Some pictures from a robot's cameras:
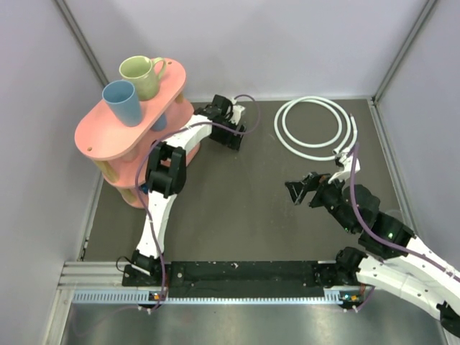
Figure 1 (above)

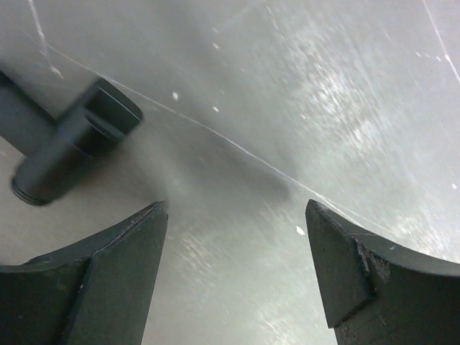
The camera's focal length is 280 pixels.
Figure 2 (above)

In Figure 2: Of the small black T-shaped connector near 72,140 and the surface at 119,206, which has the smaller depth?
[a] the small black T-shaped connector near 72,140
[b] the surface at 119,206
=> a
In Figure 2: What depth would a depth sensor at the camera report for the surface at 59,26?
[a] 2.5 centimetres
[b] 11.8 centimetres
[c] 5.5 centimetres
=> b
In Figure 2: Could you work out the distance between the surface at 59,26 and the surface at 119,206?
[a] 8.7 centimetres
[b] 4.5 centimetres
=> a
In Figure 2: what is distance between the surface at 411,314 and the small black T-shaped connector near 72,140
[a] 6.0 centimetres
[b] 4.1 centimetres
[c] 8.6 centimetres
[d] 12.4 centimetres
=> d
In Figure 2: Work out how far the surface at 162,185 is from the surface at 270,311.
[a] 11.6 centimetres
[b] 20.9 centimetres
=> a
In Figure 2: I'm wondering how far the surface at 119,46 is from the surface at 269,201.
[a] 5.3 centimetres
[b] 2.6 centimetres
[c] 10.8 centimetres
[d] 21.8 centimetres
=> c
